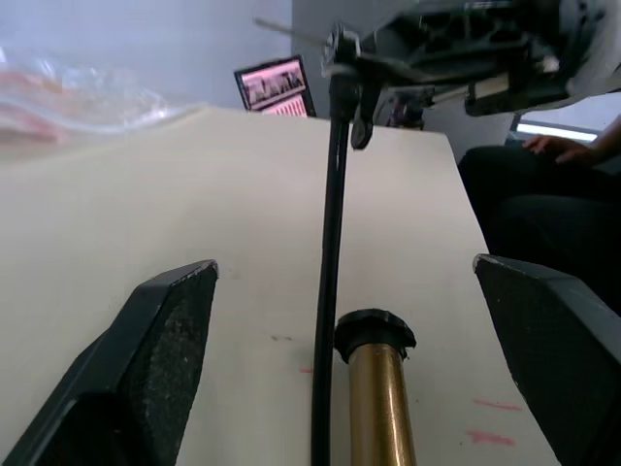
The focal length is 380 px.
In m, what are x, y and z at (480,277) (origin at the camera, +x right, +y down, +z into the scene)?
(0.045, 0.012, 0.101)

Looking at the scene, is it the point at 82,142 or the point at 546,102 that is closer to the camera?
the point at 546,102

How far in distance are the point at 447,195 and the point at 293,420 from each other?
276 millimetres

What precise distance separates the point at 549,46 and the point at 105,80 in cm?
58.1

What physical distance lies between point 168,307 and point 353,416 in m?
0.109

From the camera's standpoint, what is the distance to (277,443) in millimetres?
161

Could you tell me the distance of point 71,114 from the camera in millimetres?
450

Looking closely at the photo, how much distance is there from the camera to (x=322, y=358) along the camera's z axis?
0.151m

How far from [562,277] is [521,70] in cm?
11.6

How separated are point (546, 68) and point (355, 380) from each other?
0.500 feet

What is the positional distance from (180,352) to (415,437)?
13.6cm

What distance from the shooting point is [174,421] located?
69 millimetres

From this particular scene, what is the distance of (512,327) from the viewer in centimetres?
8.5

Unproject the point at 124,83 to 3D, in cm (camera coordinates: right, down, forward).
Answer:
(-27.8, -22.2, 55.8)

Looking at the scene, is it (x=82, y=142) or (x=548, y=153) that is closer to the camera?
(x=82, y=142)

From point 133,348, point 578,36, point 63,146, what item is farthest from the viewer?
point 63,146

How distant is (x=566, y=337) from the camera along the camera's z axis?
6.7cm

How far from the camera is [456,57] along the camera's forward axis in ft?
0.469

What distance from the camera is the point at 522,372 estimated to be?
0.080 m

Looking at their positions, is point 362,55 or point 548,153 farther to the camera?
point 548,153

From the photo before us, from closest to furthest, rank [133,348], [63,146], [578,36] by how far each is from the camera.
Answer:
[133,348] < [578,36] < [63,146]

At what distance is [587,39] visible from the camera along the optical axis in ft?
0.540

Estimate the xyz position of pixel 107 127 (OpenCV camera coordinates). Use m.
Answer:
(-0.250, -0.129, 0.460)
